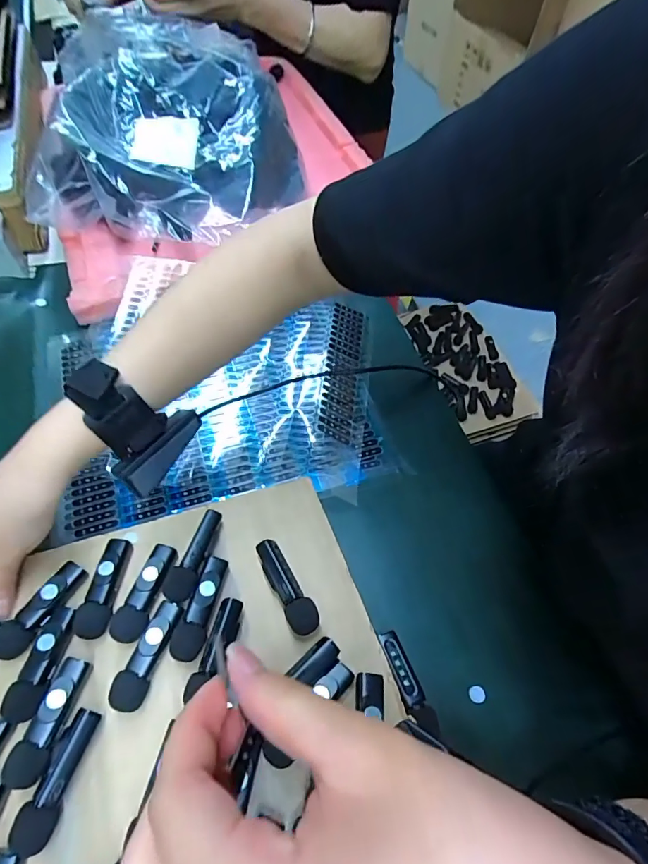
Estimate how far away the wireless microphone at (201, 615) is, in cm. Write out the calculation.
Edges: (222, 559), (178, 661)
Actual size parallel to the image plane ≈ 7.1 cm
Apparent size = √((222 - 178)² + (661 - 559)²) = 111 px
Focal length ≈ 440 px
Depth = focal length · actual size / apparent size = 440 · 7.1 / 111 = 28.1 cm
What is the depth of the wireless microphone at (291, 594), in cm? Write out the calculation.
Edges: (265, 540), (310, 635)
Actual size parallel to the image plane ≈ 6.9 cm
Apparent size = √((310 - 265)² + (635 - 540)²) = 105 px
Depth = focal length · actual size / apparent size = 440 · 6.9 / 105 = 28.9 cm
